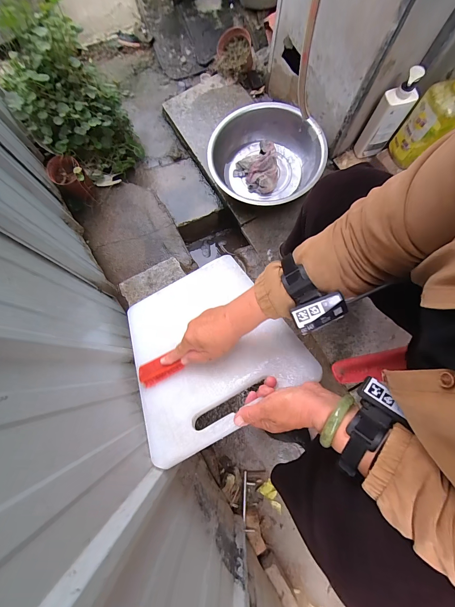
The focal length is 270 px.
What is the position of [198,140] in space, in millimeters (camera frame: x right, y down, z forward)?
(-105, -579, 949)

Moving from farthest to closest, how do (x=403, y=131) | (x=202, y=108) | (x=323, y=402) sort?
1. (x=202, y=108)
2. (x=403, y=131)
3. (x=323, y=402)

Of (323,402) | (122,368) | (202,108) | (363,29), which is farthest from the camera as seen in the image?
(202,108)

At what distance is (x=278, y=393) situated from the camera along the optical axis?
1.259 ft

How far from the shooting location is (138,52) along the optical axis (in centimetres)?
104.4

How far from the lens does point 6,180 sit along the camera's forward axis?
502 mm

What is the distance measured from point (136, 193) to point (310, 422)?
0.848 m

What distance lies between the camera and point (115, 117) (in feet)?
2.928

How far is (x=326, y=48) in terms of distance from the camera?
72.3cm

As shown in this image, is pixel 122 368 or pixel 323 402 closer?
pixel 323 402

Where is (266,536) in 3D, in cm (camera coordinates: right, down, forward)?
(9.5, 57.6, 69.0)

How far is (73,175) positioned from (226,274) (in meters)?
0.597

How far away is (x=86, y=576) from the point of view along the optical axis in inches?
7.98

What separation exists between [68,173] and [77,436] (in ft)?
2.676

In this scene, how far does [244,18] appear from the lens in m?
1.029

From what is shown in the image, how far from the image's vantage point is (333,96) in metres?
0.774

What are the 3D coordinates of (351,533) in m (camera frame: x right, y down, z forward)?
(0.141, 0.261, 0.320)

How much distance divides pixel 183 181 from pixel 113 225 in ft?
0.974

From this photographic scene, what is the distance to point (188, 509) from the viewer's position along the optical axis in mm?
448

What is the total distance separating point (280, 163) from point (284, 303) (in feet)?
2.365

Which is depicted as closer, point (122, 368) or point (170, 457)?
point (170, 457)

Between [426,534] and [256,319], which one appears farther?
[256,319]

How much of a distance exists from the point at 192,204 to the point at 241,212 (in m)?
0.189
